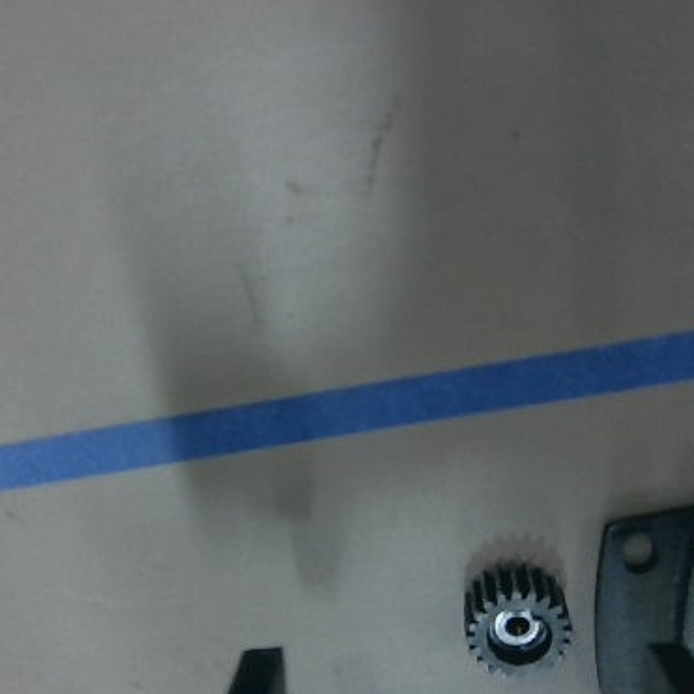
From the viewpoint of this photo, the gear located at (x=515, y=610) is 18cm away.
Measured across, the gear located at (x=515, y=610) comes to 2cm.
